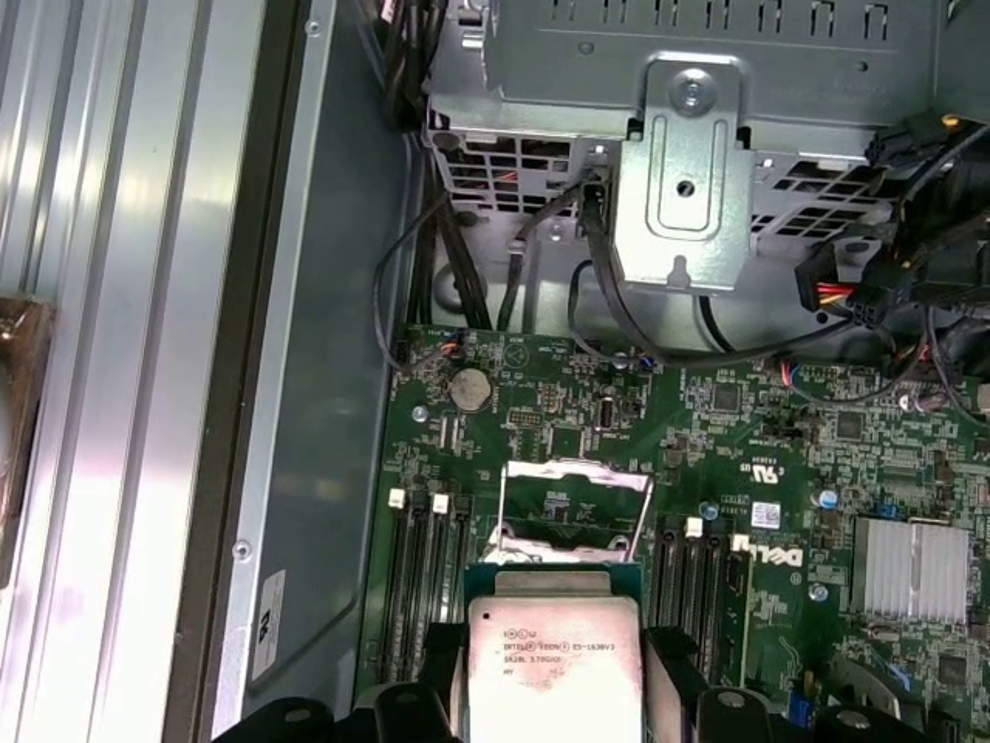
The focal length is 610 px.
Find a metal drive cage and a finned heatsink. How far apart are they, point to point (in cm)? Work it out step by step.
Metal drive cage: at (681, 155), depth ≈ 22.0 cm
Finned heatsink: at (913, 565), depth ≈ 27.2 cm
Difference in the image plane ≈ 20.5 cm
Depth difference = 27.2 - 22.0 = 5.2 cm
Straight-line distance = √(difference in the image plane² + depth difference²) = √(20.5² + 5.2²) = 21.1 cm
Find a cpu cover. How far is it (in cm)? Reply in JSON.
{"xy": [570, 508], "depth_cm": 29.2}
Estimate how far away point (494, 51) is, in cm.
22.7
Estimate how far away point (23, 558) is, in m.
0.334
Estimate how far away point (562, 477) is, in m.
0.294
